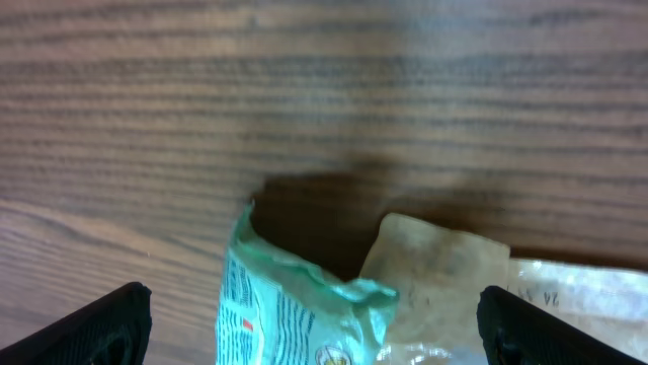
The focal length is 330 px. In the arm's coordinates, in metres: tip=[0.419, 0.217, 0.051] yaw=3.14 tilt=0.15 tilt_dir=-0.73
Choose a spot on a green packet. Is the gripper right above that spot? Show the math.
Green packet: at (294, 303)
Going straight down, the gripper lands at: (327, 265)
Error right in the image ≈ -0.010 m
Error up in the image ≈ -0.013 m
Image right, in the arm's axes = (cos(yaw), sin(yaw)) = (cos(3.14), sin(3.14)) = (-1.000, 0.002)
Image up, in the arm's axes = (-sin(yaw), cos(yaw)) = (-0.002, -1.000)
Move = error right · image right + error up · image up = -0.010 · (-1.000, 0.002) + (-0.013) · (-0.002, -1.000) = (0.010, 0.013) m
Target = tip + move = (0.419, 0.217) + (0.010, 0.013) = (0.429, 0.230) m
Length of the move = √(0.010² + 0.013²) = 0.016 m
Lined up (within 0.02 m)? 0.016 < 0.02, so yes
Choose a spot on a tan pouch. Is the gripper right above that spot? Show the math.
Tan pouch: at (435, 269)
Going straight down, the gripper lands at: (327, 265)
Error right in the image ≈ 0.039 m
Error up in the image ≈ -0.005 m
Image right, in the arm's axes = (cos(yaw), sin(yaw)) = (cos(3.14), sin(3.14)) = (-1.000, 0.002)
Image up, in the arm's axes = (-sin(yaw), cos(yaw)) = (-0.002, -1.000)
Move = error right · image right + error up · image up = 0.039 · (-1.000, 0.002) + (-0.005) · (-0.002, -1.000) = (-0.039, 0.005) m
Target = tip + move = (0.419, 0.217) + (-0.039, 0.005) = (0.380, 0.222) m
Length of the move = √((-0.039)² + 0.005²) = 0.039 m
Lined up (within 0.02 m)? 0.039 ≥ 0.02, so no
